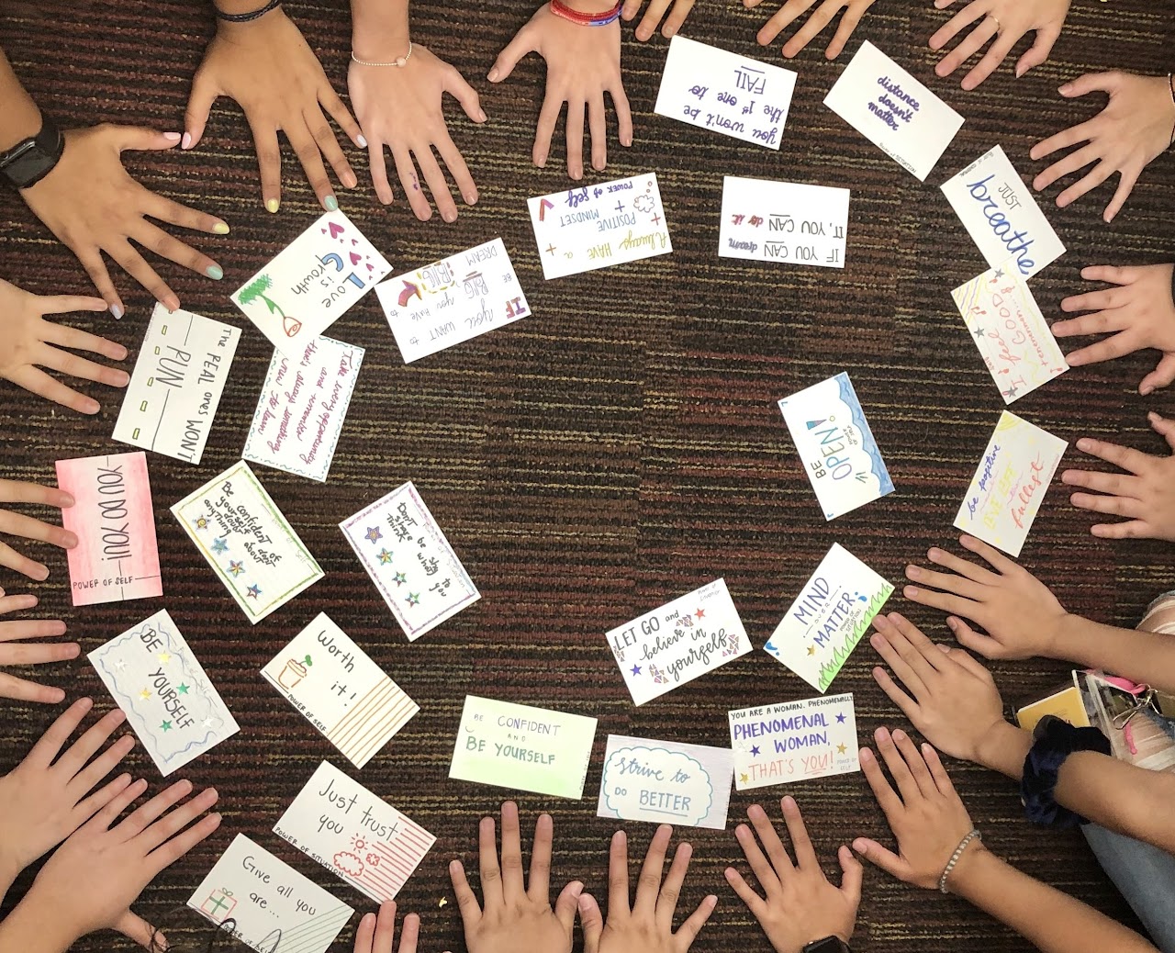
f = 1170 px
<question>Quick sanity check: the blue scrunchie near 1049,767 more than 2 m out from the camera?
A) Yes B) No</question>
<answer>B</answer>
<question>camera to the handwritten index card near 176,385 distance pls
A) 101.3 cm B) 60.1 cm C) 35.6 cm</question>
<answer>A</answer>
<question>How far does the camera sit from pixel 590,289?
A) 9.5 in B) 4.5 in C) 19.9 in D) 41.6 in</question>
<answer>D</answer>
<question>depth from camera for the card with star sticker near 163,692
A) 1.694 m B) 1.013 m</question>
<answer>B</answer>
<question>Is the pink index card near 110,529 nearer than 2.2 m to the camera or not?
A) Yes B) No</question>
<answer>A</answer>
